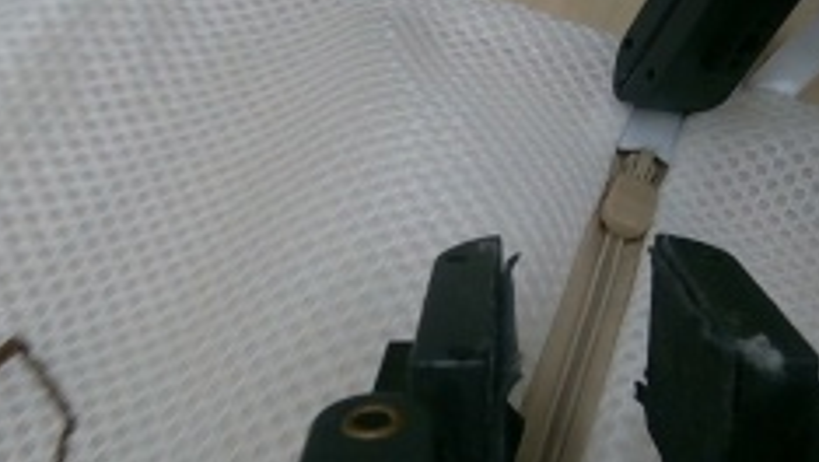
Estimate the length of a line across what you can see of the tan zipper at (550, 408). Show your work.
Real size: about 1.3 cm
Edge pixels: (523, 400), (590, 420)
Size in pixels = sqrt((590 - 523)^2 + (420 - 400)^2) = 70 px
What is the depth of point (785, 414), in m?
0.07
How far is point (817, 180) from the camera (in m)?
0.17
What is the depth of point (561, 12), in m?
0.20
